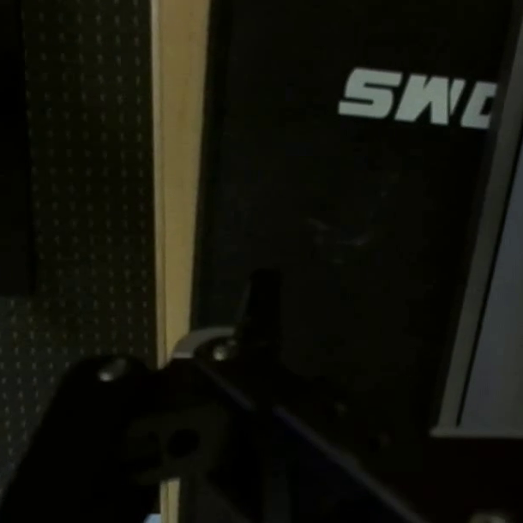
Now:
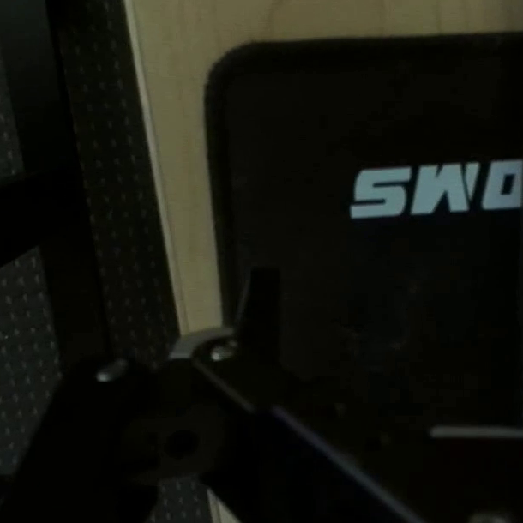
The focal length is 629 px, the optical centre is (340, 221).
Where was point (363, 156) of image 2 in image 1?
[359, 54]
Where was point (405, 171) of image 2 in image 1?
[396, 77]
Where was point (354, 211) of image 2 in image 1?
[342, 107]
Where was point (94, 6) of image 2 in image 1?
out of view
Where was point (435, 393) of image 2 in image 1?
[385, 289]
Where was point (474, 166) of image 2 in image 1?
[460, 83]
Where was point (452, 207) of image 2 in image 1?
[433, 119]
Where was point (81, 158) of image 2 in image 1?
[25, 48]
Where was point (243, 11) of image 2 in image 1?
out of view
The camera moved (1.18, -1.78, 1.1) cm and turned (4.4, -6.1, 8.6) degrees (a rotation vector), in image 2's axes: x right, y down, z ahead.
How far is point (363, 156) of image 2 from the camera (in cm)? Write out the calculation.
In image 1: (359, 54)
Lens distortion: small
Corrected for the turn = (359, 54) rotated by (-4.4, 6.1, -8.6) degrees = (404, 98)
Shift in y = 98 - 156 = -58 px
Pixels from centre = 98 - 221 = -123 px
Depth = (focal length * move down - pixels from centre * move ahead) / shift = (629 * (-1.78) - (-123) * 1.1) / (-58) = (-1119.62 - (-135.3)) / (-58) = -984.32 / (-58) = 17.0 cm
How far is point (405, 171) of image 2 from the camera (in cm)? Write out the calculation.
In image 1: (396, 77)
Lens distortion: small
Corrected for the turn = (396, 77) rotated by (-4.4, 6.1, -8.6) degrees = (444, 114)
Shift in y = 114 - 171 = -57 px
Pixels from centre = 114 - 221 = -107 px
Depth = (focal length * move down - pixels from centre * move ahead) / shift = (629 * (-1.78) - (-107) * 1.1) / (-57) = (-1119.62 - (-117.7)) / (-57) = -1001.92 / (-57) = 17.6 cm
